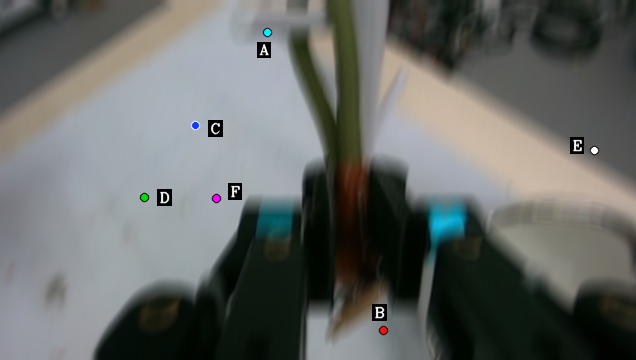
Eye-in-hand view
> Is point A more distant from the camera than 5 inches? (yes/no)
no
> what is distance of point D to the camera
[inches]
12.2 inches
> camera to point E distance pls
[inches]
37.7 inches
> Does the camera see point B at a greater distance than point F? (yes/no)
no
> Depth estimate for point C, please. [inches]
13.4 inches
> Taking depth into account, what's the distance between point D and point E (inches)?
46.6 inches
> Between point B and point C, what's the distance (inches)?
10.3 inches
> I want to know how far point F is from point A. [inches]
9.3 inches
